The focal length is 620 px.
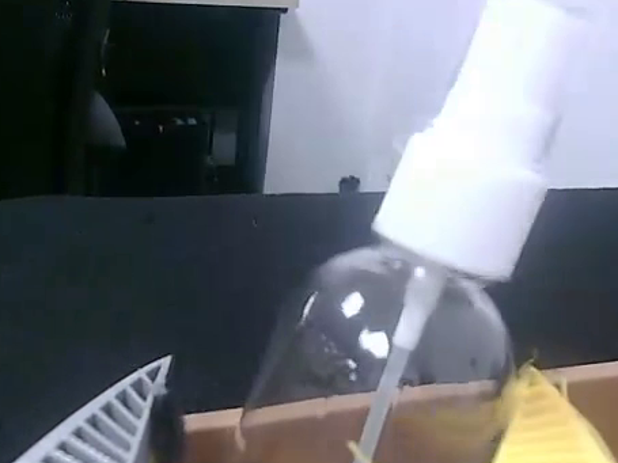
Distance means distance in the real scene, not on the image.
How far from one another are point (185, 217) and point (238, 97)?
1.474 meters

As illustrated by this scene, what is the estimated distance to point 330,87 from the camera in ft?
5.362

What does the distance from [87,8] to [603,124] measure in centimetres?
66.7

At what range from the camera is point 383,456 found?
0.099 meters

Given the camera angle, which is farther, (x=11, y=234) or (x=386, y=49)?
(x=386, y=49)

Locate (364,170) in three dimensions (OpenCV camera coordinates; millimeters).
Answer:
(131, -145, 1498)

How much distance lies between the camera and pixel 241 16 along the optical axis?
1665mm

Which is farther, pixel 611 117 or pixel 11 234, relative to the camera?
pixel 611 117

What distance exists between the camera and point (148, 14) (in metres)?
1.591

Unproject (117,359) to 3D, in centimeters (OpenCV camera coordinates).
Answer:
(-7.4, 5.0, 23.3)

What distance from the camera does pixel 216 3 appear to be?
159.6 centimetres

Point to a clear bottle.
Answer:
[406,334]

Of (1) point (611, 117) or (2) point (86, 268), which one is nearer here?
(2) point (86, 268)

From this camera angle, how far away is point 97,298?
265 millimetres

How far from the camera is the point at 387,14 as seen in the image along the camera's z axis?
1371 millimetres

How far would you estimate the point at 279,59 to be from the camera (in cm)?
185.3

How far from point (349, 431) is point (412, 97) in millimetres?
1252

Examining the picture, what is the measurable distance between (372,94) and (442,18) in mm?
281
